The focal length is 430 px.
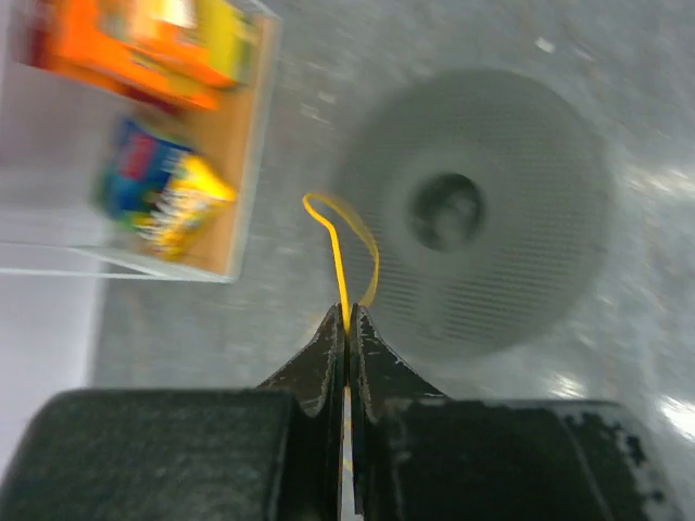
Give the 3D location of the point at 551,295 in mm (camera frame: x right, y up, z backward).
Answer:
(119, -21, -256)

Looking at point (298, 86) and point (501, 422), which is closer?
point (501, 422)

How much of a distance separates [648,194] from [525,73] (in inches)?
5.15

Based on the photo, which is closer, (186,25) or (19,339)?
(186,25)

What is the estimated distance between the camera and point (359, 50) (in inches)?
16.22

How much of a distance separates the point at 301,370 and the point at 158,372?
524 mm

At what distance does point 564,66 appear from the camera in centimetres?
31.9

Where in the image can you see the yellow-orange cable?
(339,255)

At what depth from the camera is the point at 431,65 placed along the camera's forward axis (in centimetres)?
37.4

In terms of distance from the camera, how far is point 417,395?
3.4 cm

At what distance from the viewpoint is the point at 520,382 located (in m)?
0.323

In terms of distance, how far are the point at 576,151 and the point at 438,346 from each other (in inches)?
5.90

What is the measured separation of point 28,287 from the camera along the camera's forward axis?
22.38 inches

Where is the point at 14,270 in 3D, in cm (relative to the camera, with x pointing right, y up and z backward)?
(-43.9, -1.2, -54.4)

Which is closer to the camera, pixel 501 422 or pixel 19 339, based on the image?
pixel 501 422

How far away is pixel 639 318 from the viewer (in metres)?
0.287

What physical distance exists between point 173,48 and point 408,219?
284 millimetres

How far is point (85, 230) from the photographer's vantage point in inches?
21.30
